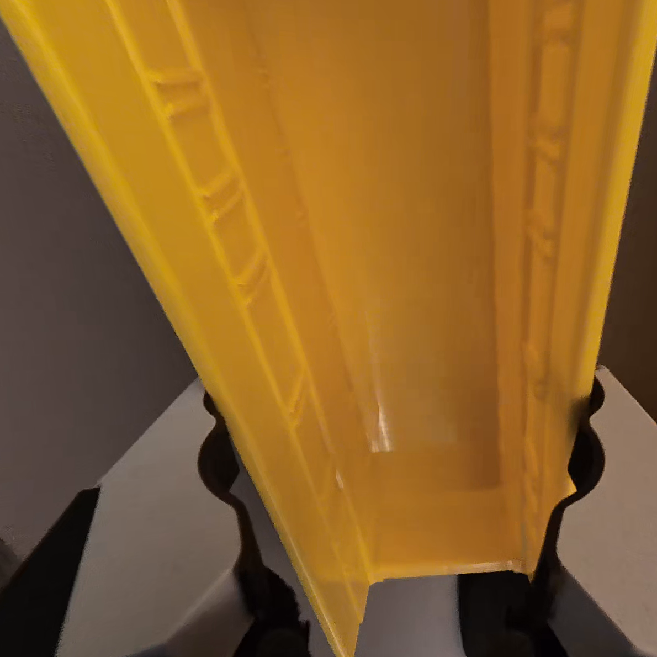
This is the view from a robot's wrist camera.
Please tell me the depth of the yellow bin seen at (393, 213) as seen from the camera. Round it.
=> 0.19 metres.
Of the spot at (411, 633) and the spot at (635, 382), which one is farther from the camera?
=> The spot at (411, 633).
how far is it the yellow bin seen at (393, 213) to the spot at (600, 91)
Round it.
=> 0.10 metres.
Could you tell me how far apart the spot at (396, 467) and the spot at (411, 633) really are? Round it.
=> 0.21 metres.
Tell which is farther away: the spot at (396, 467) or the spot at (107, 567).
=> The spot at (396, 467).
